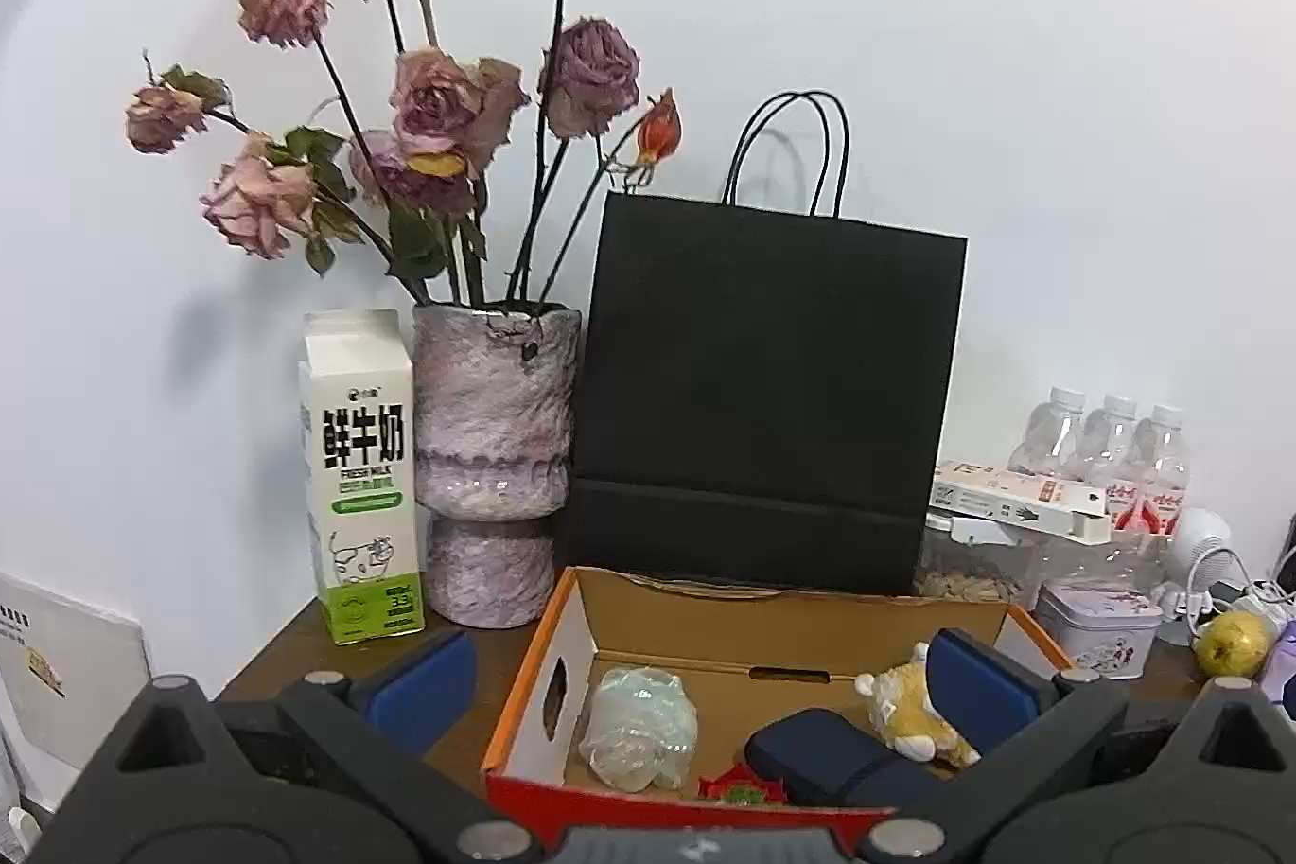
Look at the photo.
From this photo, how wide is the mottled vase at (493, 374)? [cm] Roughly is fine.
Approx. 11 cm
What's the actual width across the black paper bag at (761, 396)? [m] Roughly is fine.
Approx. 0.25 m
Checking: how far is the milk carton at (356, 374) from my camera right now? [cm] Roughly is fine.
Approx. 42 cm
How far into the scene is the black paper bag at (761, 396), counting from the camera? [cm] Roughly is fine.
Approx. 48 cm
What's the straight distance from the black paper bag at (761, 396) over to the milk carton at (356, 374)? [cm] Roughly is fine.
Approx. 27 cm
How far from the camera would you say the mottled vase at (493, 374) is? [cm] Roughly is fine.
Approx. 45 cm
